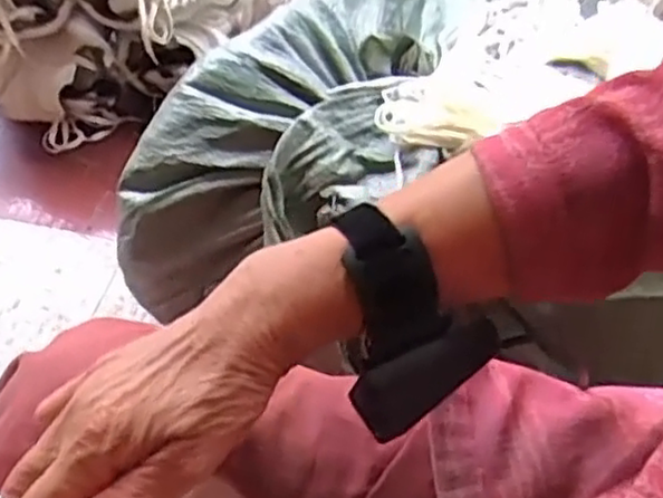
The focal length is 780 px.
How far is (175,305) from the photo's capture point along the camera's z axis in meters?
0.821

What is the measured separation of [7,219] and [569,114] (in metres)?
0.893

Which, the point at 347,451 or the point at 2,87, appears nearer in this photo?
the point at 347,451

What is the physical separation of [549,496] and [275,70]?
1.717ft

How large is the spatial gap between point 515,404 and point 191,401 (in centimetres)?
18.2

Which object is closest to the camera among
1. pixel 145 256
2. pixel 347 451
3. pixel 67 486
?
pixel 67 486

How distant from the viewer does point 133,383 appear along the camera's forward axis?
12.88 inches

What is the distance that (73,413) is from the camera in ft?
1.084

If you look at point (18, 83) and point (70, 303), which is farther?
point (18, 83)

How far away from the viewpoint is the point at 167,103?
78.1cm

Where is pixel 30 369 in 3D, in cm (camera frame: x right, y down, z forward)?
(-16.0, 6.3, 42.8)

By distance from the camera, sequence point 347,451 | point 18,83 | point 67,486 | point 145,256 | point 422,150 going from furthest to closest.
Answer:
point 18,83, point 145,256, point 422,150, point 347,451, point 67,486

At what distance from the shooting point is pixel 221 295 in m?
0.347

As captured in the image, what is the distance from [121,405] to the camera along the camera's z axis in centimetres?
32.0

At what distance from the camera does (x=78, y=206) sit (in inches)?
42.73

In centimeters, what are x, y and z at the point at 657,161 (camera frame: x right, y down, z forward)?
(13.7, -3.7, 31.9)

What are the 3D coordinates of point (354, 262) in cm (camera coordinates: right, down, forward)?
(1.0, 0.6, 33.3)

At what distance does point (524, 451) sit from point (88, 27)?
0.933m

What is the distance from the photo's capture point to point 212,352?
329mm

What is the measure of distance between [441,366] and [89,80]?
2.819ft

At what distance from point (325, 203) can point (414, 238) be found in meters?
0.381

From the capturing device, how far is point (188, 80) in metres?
0.783

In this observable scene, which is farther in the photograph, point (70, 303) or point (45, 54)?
point (45, 54)
